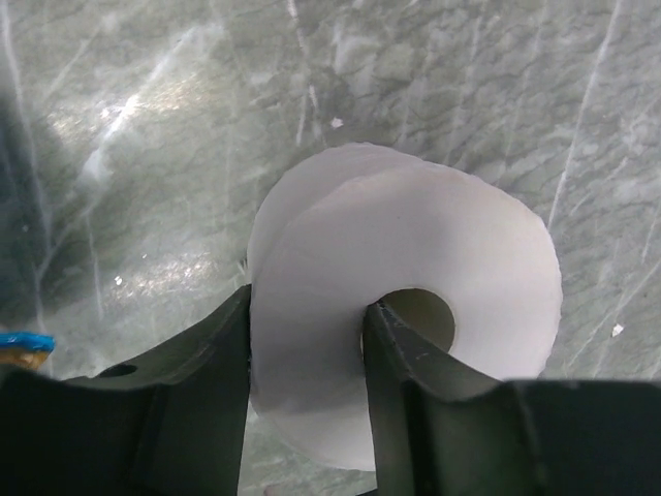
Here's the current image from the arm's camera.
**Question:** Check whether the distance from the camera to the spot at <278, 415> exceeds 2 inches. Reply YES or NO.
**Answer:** YES

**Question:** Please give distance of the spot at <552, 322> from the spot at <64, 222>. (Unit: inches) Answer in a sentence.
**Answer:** It comes to 8.8 inches.

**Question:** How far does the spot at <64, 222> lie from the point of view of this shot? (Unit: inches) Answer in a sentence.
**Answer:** The spot at <64, 222> sits about 7.9 inches away.

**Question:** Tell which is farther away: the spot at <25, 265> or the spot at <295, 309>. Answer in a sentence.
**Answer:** The farther one is the spot at <25, 265>.

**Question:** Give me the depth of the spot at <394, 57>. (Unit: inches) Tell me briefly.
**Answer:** Somewhere near 8.0 inches.

